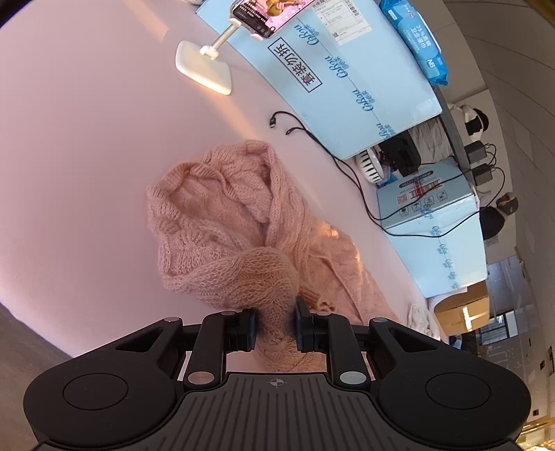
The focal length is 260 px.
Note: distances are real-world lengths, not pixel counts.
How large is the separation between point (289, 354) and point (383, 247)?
1.824 ft

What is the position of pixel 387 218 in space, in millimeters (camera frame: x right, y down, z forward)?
(302, -59, 668)

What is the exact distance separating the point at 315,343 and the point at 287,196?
6.01 inches

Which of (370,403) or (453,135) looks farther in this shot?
(453,135)

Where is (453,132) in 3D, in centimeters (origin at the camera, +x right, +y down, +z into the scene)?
(43.2, -26.5, 49.2)

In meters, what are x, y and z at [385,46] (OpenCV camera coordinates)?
(0.197, -0.353, 0.344)

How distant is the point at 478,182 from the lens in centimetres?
56.8

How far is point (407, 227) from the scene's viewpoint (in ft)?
2.079

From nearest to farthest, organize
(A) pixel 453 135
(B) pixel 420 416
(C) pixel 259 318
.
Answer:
(B) pixel 420 416 → (C) pixel 259 318 → (A) pixel 453 135

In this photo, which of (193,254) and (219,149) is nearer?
(193,254)

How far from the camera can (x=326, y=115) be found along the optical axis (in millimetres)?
485

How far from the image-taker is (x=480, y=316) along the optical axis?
0.971 meters

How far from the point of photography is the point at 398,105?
0.425 m

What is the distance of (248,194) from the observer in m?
0.230

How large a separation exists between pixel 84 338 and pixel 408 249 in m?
0.769

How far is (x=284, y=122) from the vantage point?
0.438 metres

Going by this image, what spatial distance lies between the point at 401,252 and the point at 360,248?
0.295 metres

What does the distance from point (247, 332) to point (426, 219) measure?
2.107 feet

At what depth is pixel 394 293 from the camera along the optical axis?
58.9cm

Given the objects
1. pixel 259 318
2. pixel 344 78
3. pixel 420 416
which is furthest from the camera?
pixel 344 78

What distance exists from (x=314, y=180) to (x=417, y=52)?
1.028ft

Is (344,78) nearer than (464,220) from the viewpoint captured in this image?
Yes

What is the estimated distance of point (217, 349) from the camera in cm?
7.5
